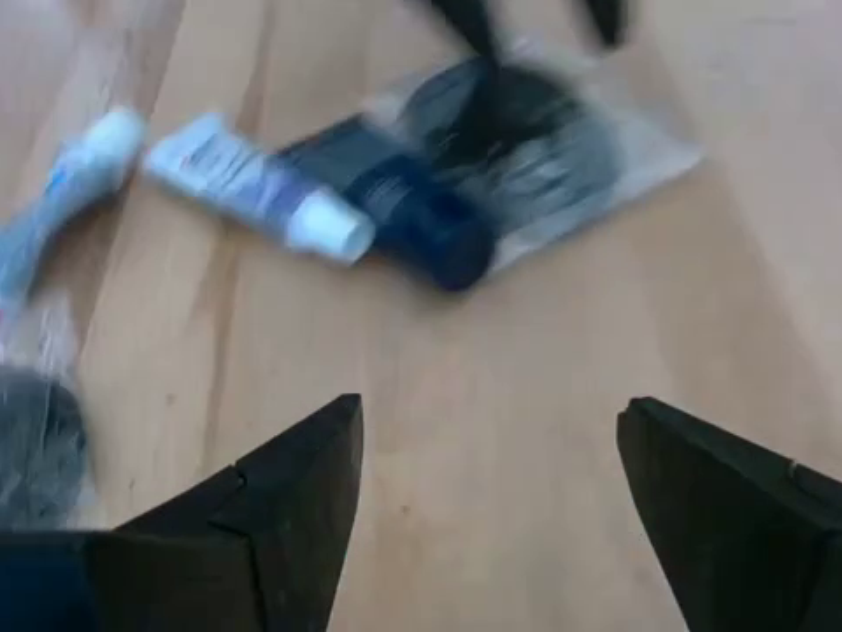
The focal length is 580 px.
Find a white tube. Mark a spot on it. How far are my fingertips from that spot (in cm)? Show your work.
Where the fingertips would meet: pixel (493, 419), depth ≈ 10.9 cm
White tube: pixel (249, 176), depth ≈ 19.9 cm
Forward = object depth − fingertip depth = 19.9 − 10.9 = 9.0 cm
Right of the fingertips ≈ -7.5 cm
Down from the fingertips ≈ -6.9 cm
Straight-line distance = √(forward² + right² + down²) = √(9.0² + (-7.5)² + (-6.9)²) = 13.6 cm
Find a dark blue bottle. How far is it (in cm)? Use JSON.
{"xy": [404, 209], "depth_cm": 18.3}
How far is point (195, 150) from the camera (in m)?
0.21
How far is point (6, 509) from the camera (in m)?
0.15
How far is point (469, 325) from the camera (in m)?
0.19
